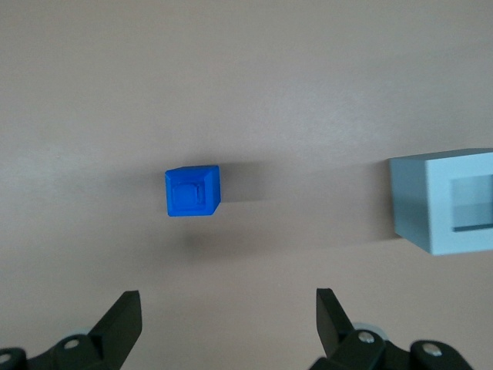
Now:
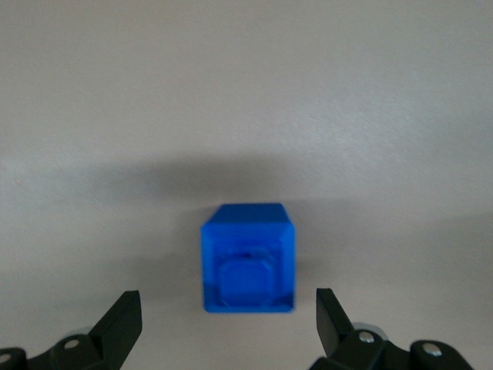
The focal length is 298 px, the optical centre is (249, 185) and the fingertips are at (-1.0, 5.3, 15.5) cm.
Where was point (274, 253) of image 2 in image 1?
[200, 183]
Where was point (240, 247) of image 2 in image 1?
[184, 180]
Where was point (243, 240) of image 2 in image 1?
[186, 178]
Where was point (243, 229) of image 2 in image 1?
[186, 172]
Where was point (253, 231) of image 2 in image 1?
[191, 173]
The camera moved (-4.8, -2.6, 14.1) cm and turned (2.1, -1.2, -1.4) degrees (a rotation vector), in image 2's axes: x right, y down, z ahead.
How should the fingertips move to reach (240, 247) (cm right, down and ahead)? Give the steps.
Same point in image 1: (184, 180)
Lens distortion: small
Corrected for the turn = (184, 180) rotated by (-2.1, 1.2, 1.4) degrees = (191, 189)
Shift in y = 189 - 247 = -58 px
Pixels from centre = 189 - 185 = 4 px
Depth = (focal length * move down - pixels from centre * move ahead) / shift = (298 * (-2.6) - 4 * 14.1) / (-58) = (-774.8 - 56.4) / (-58) = -831.2 / (-58) = 14.3 cm
Right of the camera = (x - centre x) * depth / focal length = (240 - 249) * 14.3 / 298 = -0.4 cm
Down from the camera = (y - centre y) * depth / focal length = (247 - 185) * 14.3 / 298 = 3.0 cm
From the fingertips = (right, down, depth) - fingertips = (-0.4, 3.0, 14.3) - (-1.0, 5.3, 15.5) = (0.6, -2.3, -1.2) cm
Between the fingers? no
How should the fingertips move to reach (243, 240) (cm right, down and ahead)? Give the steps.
Same point in image 1: (186, 178)
Lens distortion: small
Corrected for the turn = (186, 178) rotated by (-2.1, 1.2, 1.4) degrees = (193, 187)
Shift in y = 187 - 240 = -53 px
Pixels from centre = 187 - 185 = 2 px
Depth = (focal length * move down - pixels from centre * move ahead) / shift = (298 * (-2.6) - 2 * 14.1) / (-53) = (-774.8 - 28.2) / (-53) = -803 / (-53) = 15.2 cm
Right of the camera = (x - centre x) * depth / focal length = (243 - 249) * 15.2 / 298 = -0.3 cm
Down from the camera = (y - centre y) * depth / focal length = (240 - 185) * 15.2 / 298 = 2.8 cm
From the fingertips = (right, down, depth) - fingertips = (-0.3, 2.8, 15.2) - (-1.0, 5.3, 15.5) = (0.7, -2.5, -0.3) cm
Between the fingers? no
